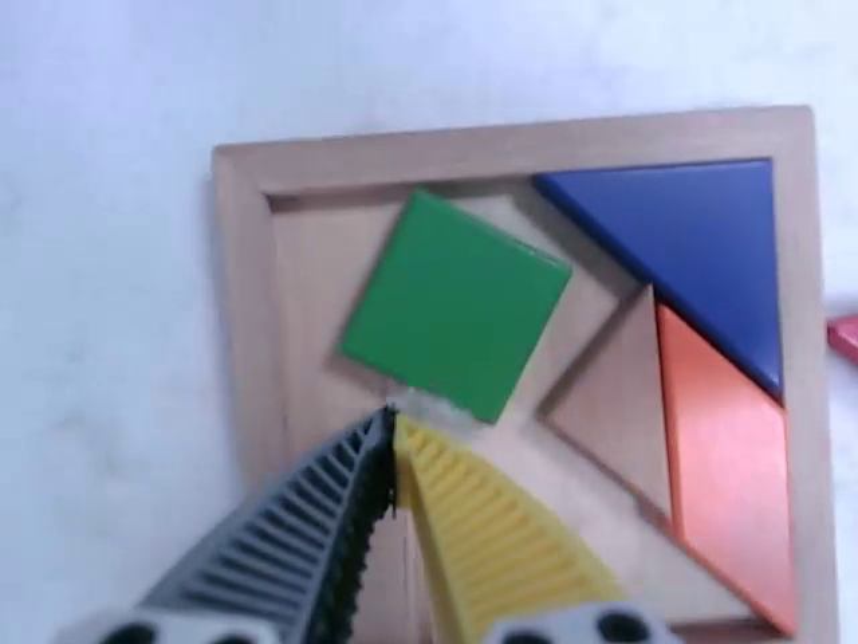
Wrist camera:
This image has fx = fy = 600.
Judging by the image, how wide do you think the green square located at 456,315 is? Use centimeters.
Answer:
about 3.7 centimeters
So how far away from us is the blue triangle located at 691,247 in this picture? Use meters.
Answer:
about 0.122 meters
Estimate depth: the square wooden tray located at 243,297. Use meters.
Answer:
about 0.124 meters
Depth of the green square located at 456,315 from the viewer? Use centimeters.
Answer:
about 12.2 centimeters
